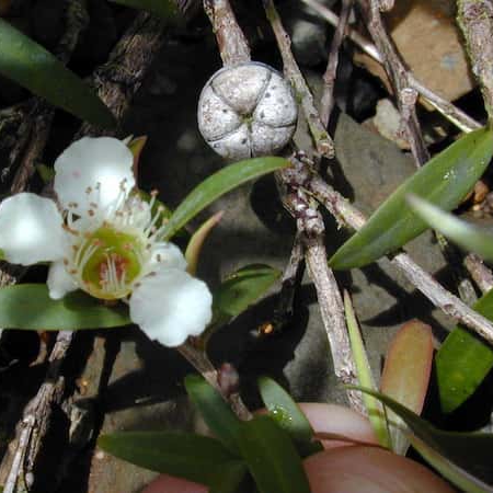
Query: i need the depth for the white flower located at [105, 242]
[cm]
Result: About 9.4 centimetres.
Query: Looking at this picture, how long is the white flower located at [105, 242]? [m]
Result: About 0.019 metres.
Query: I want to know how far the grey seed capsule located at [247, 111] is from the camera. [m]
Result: About 0.102 metres.
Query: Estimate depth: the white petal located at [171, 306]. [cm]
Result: About 8.6 centimetres.
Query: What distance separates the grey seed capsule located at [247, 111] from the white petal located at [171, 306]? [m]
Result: About 0.024 metres.
